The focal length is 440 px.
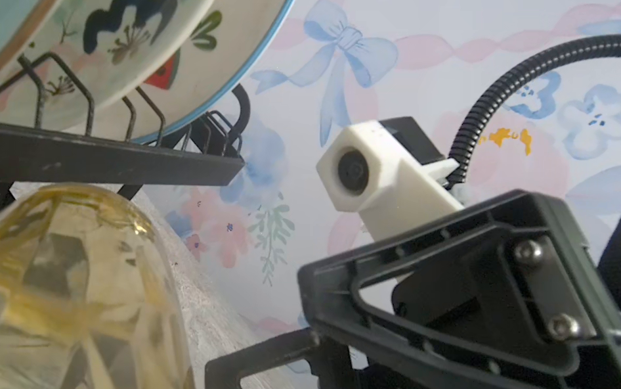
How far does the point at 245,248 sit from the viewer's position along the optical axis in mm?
714

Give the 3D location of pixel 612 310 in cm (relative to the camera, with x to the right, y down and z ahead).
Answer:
(8.2, 3.2, 15.0)

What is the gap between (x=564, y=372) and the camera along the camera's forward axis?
0.132m

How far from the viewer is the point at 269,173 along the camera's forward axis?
70.2cm

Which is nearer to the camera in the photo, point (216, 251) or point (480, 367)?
point (480, 367)

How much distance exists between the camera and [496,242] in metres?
0.151

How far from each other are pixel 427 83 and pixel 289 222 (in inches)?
10.07

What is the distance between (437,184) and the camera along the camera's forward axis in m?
0.213

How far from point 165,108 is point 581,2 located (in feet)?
1.860

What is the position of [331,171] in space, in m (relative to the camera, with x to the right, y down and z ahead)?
(0.008, -0.010, 0.228)

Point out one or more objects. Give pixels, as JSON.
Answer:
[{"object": "amber tumbler", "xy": [0, 386]}]

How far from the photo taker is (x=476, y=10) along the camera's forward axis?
2.064ft

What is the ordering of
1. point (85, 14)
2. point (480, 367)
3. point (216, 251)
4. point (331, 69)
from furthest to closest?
point (216, 251) > point (331, 69) > point (85, 14) > point (480, 367)

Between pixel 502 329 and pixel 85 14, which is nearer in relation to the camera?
pixel 502 329

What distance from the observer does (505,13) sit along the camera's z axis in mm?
622

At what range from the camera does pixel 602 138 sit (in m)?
0.603

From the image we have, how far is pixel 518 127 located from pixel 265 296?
0.398 m

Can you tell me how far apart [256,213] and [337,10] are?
11.74 inches
